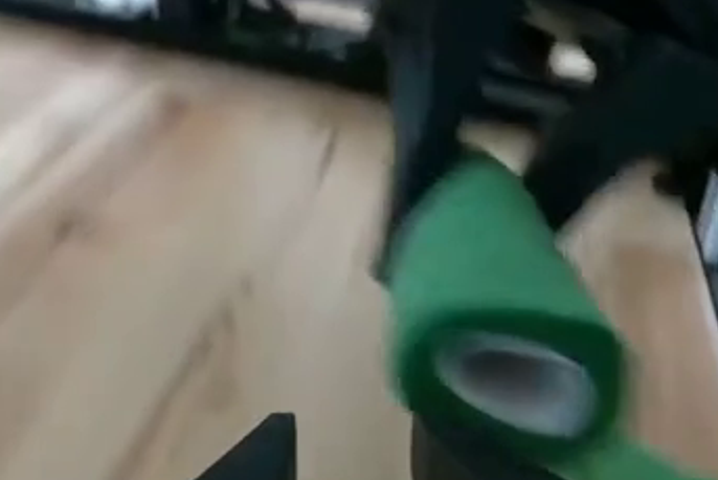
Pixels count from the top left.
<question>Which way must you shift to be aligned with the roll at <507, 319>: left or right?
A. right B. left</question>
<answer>A</answer>
